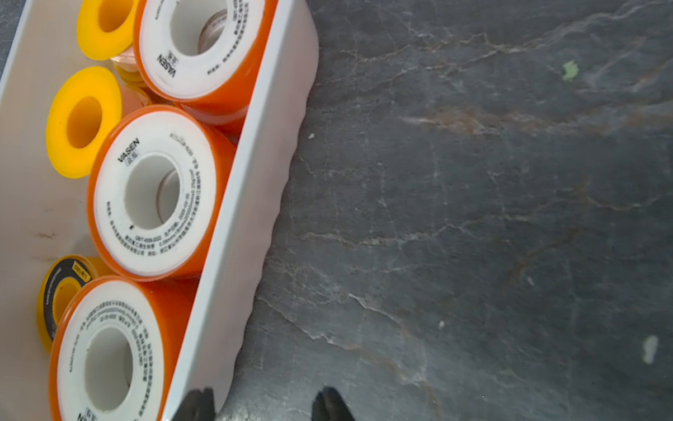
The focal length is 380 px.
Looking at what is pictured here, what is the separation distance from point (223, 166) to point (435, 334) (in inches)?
4.21

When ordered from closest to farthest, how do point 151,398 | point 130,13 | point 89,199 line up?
point 151,398 < point 89,199 < point 130,13

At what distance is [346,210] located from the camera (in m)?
0.18

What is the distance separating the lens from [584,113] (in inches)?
6.44

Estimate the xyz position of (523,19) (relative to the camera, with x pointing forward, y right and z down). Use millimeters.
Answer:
(173, 76, -75)

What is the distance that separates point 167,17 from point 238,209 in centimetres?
10.1

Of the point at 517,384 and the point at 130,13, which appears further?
the point at 130,13

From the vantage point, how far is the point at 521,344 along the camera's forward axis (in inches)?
6.27

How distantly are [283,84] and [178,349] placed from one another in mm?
102

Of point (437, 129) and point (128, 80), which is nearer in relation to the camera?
point (437, 129)

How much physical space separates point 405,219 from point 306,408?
0.298 ft

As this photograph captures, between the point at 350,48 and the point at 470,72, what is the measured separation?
56 millimetres

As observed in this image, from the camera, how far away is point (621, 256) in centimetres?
15.6

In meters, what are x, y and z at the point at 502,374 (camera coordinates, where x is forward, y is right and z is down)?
(0.160, 0.060, 0.057)

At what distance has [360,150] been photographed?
0.18 m

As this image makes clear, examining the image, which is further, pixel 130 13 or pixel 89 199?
pixel 130 13

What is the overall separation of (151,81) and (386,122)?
111 mm

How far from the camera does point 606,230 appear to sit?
158 mm

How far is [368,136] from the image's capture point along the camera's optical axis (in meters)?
0.18

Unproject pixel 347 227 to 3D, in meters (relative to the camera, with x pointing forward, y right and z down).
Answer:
(0.181, 0.003, 0.007)

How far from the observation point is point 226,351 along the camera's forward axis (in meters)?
0.15

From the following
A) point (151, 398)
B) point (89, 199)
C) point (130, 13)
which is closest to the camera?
point (151, 398)

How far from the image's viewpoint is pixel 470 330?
164 millimetres
